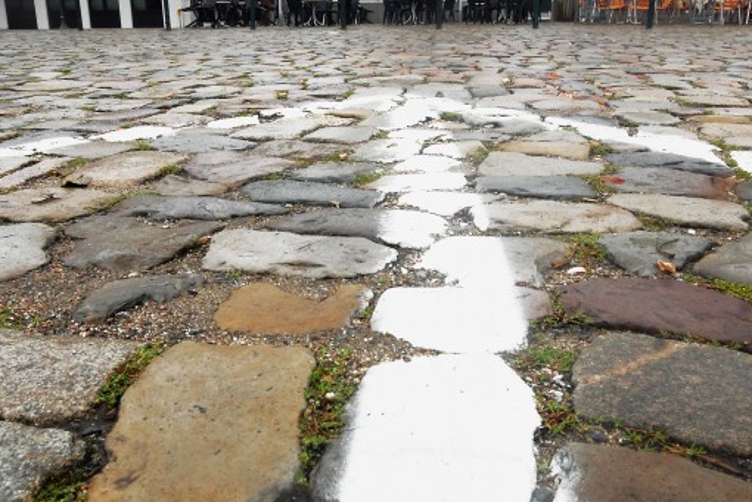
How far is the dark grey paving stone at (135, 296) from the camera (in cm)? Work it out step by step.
Opposite edges: (72, 314), (199, 275)
Real span ≈ 32.6 cm
Apparent span = √((199 − 72)² + (314 − 275)²) = 133 px
Focal length ≈ 710 px
Depth = focal length × real span ÷ apparent span = 710 × 32.6 ÷ 133 = 174.0 cm
